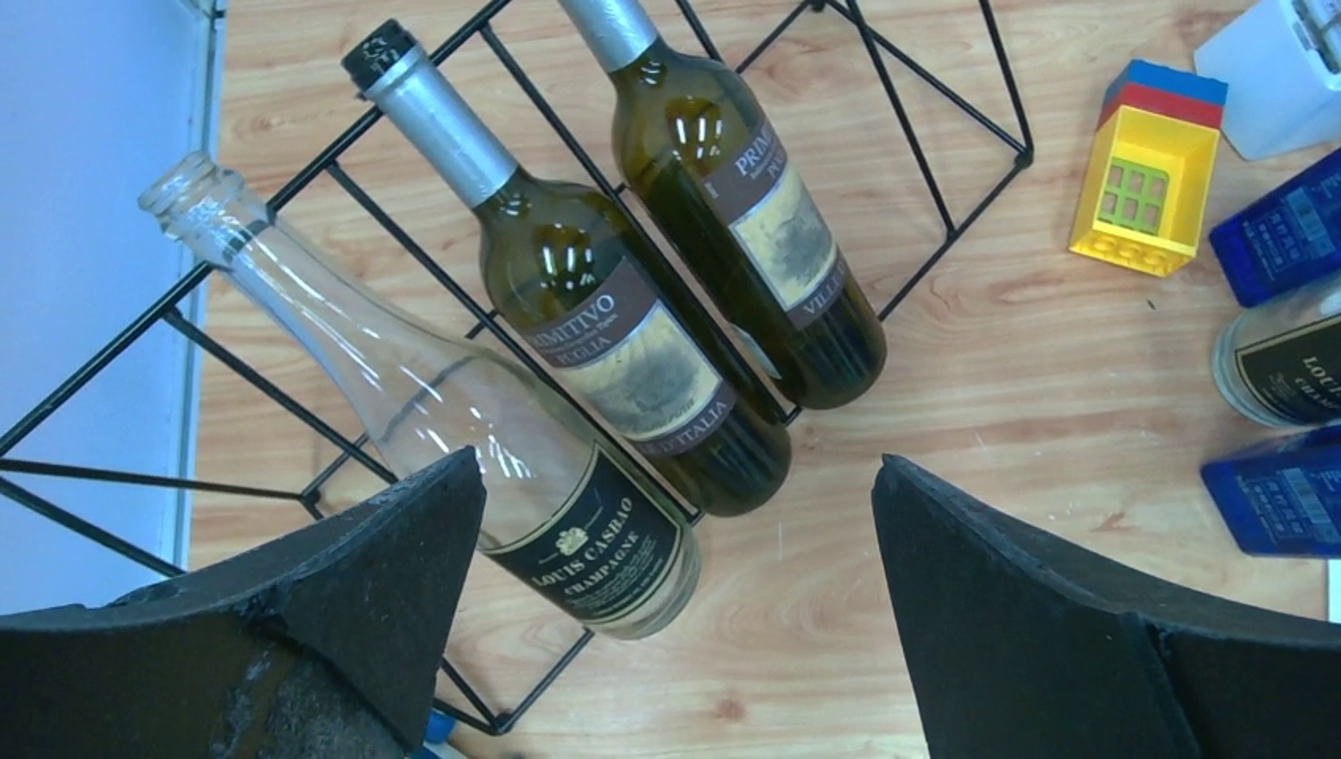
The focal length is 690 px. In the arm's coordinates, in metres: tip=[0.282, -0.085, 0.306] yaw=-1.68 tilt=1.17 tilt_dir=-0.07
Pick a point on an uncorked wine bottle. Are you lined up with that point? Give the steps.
Uncorked wine bottle: at (701, 154)
Spot straight below the gripper: (706, 540)
Gap right in the image ≈ 0.001 m
Gap up in the image ≈ 0.158 m
Image right, in the arm's axes = (cos(yaw), sin(yaw)) = (cos(-1.68), sin(-1.68)) = (-0.109, -0.994)
Image up, in the arm's axes = (-sin(yaw), cos(yaw)) = (0.994, -0.109)
Move = gap right * image right + gap up * image up = 0.001 * (-0.109, -0.994) + 0.158 * (0.994, -0.109) = (0.157, -0.018) m
Target = tip + move = (0.282, -0.085) + (0.157, -0.018) = (0.439, -0.103) m
Length of the move = sqrt(0.157^2 + (-0.018)^2) = 0.158 m
Lined up (within 0.02 m)? 0.158 >= 0.02, so no
